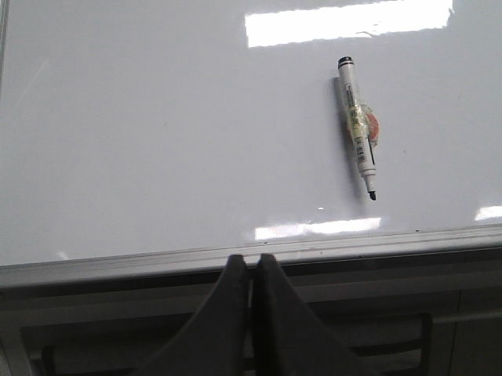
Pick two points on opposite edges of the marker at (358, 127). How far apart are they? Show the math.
Actual size: about 13.8 cm
Edges: (343, 57), (375, 199)
Size in pixels = sqrt((375 - 343)^2 + (199 - 57)^2) = 146 px
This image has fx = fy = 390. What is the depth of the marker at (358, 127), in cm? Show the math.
Depth = focal length * actual size / size in pixels = 390 * 13.8 / 146 = 36.9 cm
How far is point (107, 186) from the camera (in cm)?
34.9
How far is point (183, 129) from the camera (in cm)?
36.5
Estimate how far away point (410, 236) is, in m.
0.35
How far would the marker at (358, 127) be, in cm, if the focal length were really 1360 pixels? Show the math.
Depth = focal length * actual size / size in pixels = 1360 * 13.8 / 146 = 128.5 cm
